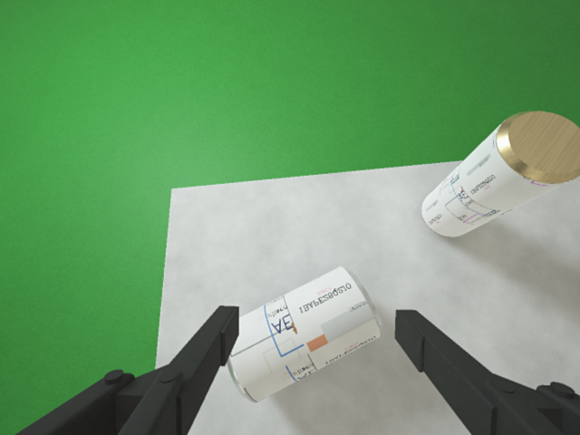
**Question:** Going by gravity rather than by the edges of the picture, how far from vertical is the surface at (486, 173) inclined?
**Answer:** 0 degrees

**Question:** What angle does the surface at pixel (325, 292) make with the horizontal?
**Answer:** 33 degrees

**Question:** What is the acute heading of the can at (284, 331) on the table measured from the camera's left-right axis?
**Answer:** 26 degrees

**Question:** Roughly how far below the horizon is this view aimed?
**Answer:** 70 degrees

